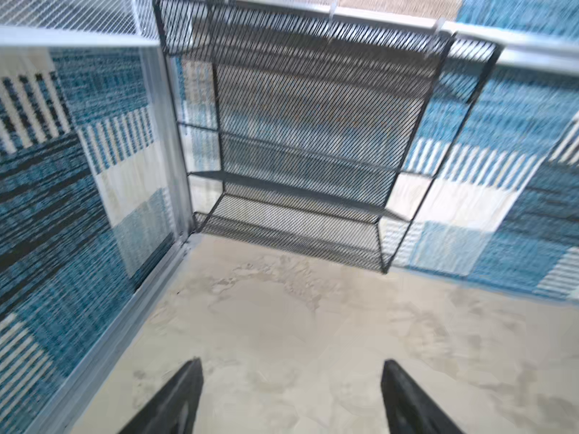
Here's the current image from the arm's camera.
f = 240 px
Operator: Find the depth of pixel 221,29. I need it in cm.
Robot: 32.4 cm
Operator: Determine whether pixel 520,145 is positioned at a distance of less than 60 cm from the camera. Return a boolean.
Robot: true
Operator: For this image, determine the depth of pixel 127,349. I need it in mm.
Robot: 343 mm
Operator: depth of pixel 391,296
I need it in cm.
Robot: 45.6 cm
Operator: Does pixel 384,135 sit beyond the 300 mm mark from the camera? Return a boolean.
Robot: true
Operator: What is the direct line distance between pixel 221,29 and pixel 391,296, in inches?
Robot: 19.3 in
